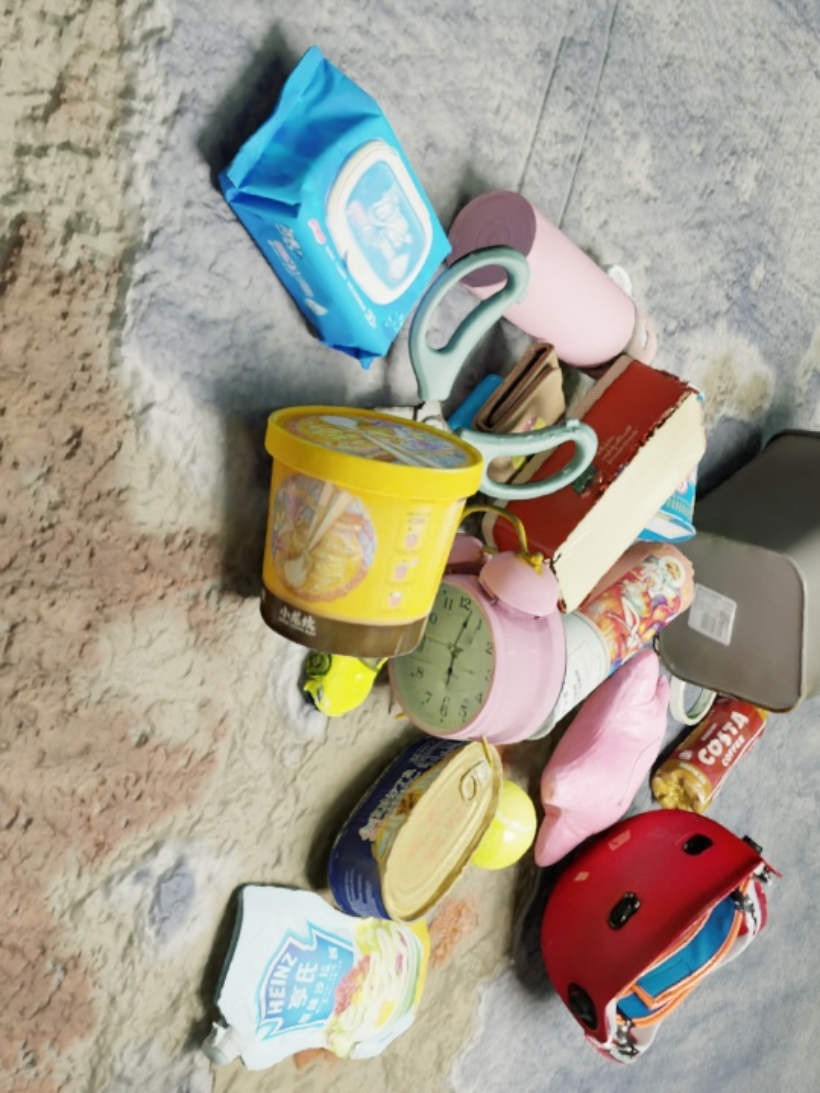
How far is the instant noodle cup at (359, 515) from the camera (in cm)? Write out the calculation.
Edges: (371, 409), (371, 658)
Physical size parallel to the image plane: about 13.8 cm
Apparent size = 658 - 409 = 249 px
Focal length: about 1390 px
Distance from the camera = focal length * physical size / apparent size = 1390 * 13.8 / 249 = 77.0 cm
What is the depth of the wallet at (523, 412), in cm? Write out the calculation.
Edges: (556, 355), (488, 472)
Physical size parallel to the image plane: about 9.1 cm
Apparent size = sqrt((556 - 488)^2 + (472 - 355)^2) = 135 px
Distance from the camera = focal length * physical size / apparent size = 1390 * 9.1 / 135 = 93.7 cm
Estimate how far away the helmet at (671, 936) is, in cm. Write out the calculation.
Edges: (755, 842), (579, 1025)
Physical size parallel to the image plane: about 20.8 cm
Apparent size = sqrt((755 - 579)^2 + (1025 - 842)^2) = 254 px
Distance from the camera = focal length * physical size / apparent size = 1390 * 20.8 / 254 = 113.8 cm
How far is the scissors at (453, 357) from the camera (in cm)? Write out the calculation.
Edges: (442, 267), (533, 499)
Physical size parallel to the image plane: about 15.0 cm
Apparent size = sqrt((533 - 442)^2 + (499 - 267)^2) = 249 px
Distance from the camera = focal length * physical size / apparent size = 1390 * 15.0 / 249 = 83.7 cm
